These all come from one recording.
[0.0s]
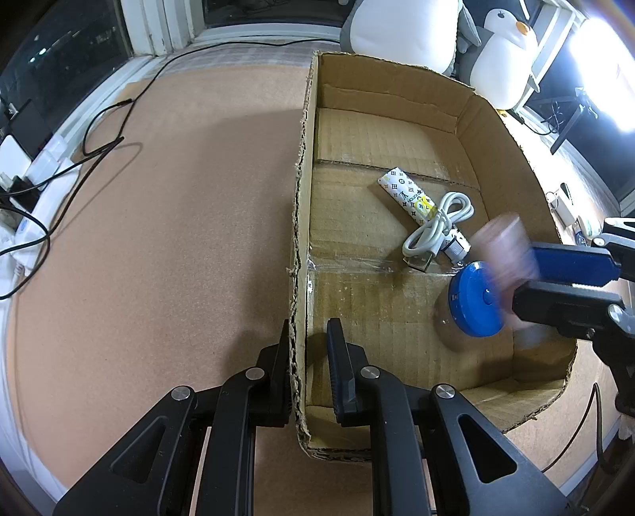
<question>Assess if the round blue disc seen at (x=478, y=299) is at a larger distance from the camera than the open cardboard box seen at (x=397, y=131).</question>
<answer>nope</answer>
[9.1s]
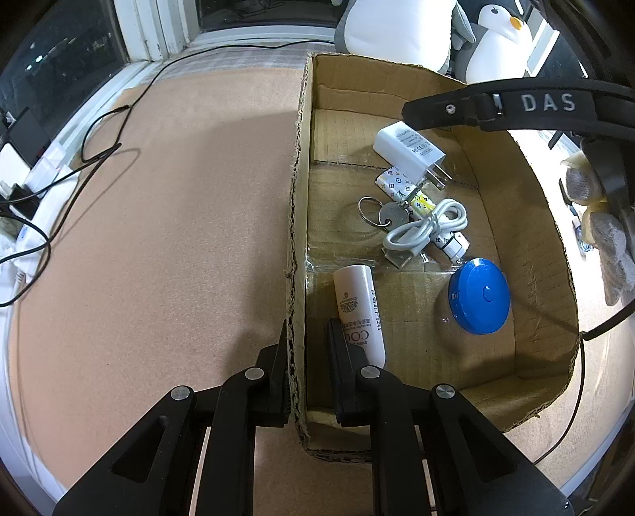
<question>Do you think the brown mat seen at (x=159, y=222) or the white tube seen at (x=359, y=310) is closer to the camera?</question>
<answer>the white tube</answer>
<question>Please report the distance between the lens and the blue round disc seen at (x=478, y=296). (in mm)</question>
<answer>about 125 millimetres</answer>
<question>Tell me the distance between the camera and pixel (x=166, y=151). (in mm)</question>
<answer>about 180 millimetres</answer>
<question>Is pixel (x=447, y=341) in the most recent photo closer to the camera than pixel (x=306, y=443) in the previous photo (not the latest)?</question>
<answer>nope</answer>
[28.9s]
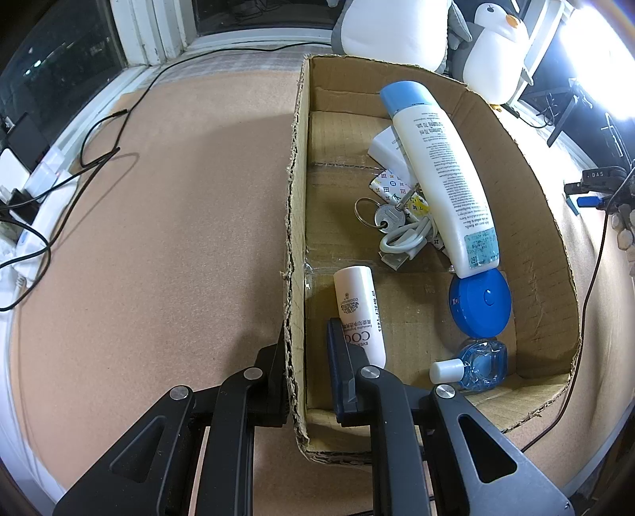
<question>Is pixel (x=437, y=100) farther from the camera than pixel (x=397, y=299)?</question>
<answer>yep</answer>
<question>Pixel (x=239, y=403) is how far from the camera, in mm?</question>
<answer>about 64 millimetres</answer>
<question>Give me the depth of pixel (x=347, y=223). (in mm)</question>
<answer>about 157 millimetres</answer>
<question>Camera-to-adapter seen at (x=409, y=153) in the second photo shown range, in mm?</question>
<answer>about 152 millimetres</answer>
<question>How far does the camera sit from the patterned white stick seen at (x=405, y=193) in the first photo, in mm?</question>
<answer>about 158 millimetres</answer>
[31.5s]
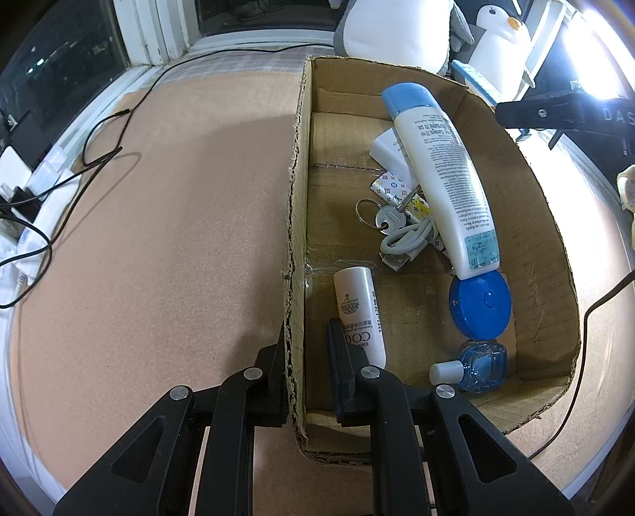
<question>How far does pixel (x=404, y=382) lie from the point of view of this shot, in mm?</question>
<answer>about 121 millimetres</answer>
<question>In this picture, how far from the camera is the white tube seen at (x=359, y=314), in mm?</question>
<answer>about 112 millimetres</answer>
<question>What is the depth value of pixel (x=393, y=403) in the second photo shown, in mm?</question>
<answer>about 62 millimetres</answer>
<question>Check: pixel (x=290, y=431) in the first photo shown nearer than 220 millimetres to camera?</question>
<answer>yep</answer>
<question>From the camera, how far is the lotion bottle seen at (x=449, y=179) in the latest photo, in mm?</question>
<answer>about 122 millimetres</answer>
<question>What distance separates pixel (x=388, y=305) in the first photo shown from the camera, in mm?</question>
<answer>about 137 millimetres</answer>
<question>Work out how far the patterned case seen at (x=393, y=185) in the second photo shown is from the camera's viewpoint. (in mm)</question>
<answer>about 160 millimetres</answer>
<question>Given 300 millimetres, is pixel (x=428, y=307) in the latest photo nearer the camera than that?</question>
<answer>yep</answer>
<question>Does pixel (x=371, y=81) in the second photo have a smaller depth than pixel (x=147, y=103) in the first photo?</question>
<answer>yep</answer>
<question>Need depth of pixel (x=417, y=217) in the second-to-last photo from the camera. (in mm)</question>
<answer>about 148 millimetres</answer>
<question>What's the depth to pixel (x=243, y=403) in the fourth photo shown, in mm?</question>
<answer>about 64 millimetres</answer>
